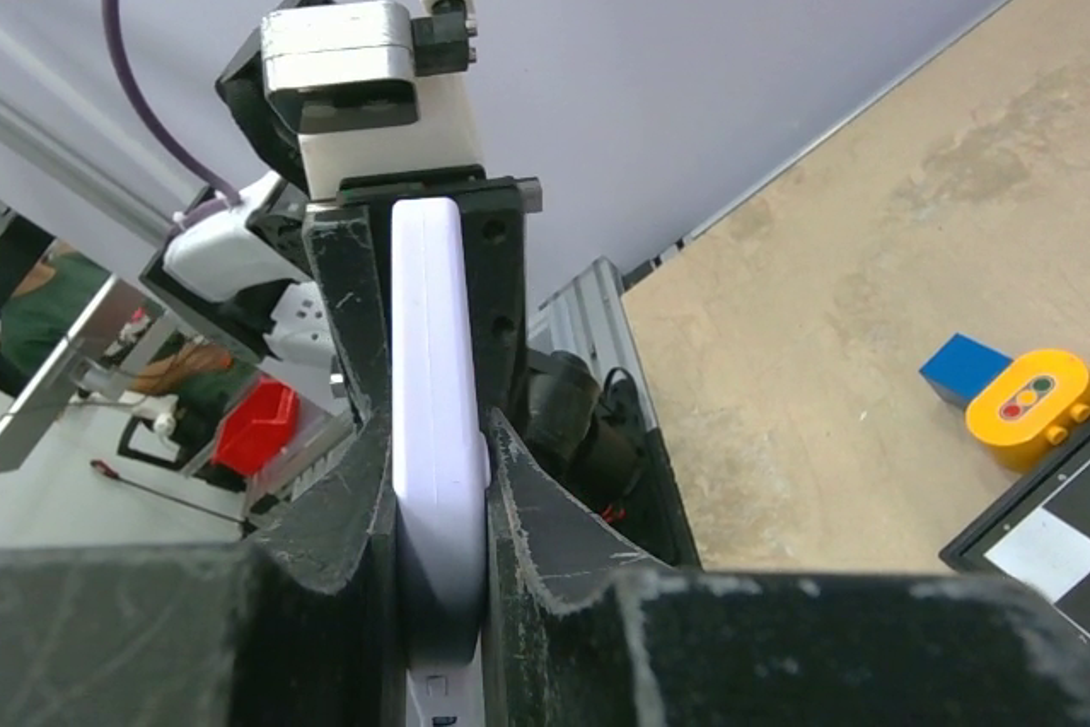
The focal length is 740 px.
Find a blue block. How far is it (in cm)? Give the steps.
Pixel: (966, 369)
Opposite edges: (937, 393), (985, 345)
Apparent size = √((985 − 937)² + (393 − 345)²) = 68 px
True size ≈ 3.7 cm
Distance from the camera = focal length × true size / apparent size = 740 × 3.7 / 68 = 40.3 cm
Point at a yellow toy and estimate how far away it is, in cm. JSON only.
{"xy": [1032, 403], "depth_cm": 38.4}
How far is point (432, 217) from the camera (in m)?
0.132
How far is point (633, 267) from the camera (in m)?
0.846
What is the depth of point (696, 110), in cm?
72.7
